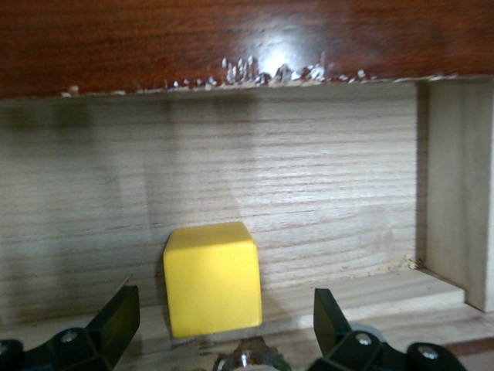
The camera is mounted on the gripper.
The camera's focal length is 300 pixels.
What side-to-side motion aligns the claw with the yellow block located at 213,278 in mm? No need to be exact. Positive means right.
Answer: -8
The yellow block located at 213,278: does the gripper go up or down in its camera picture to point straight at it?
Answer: up
